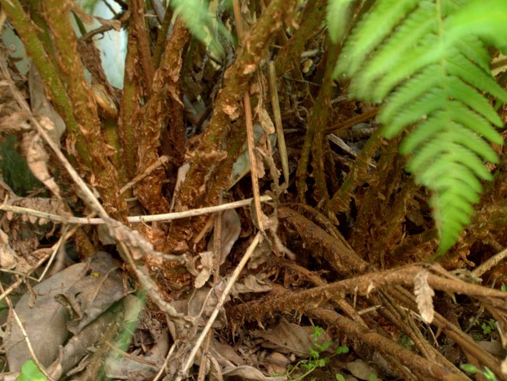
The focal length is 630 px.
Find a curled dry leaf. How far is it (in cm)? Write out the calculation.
Position in the image: (39, 161)
Edge pixels: (27, 134), (57, 197)
Size in the image = √((57 - 27)² + (197 - 134)²) = 70 px
True size ≈ 4.4 cm
Distance = focal length × true size / size in the image = 630 × 4.4 / 70 = 39.6 cm
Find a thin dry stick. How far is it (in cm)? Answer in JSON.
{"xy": [91, 198], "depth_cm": 41.1}
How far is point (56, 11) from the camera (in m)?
0.393
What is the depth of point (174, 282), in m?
0.512
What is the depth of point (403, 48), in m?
0.326
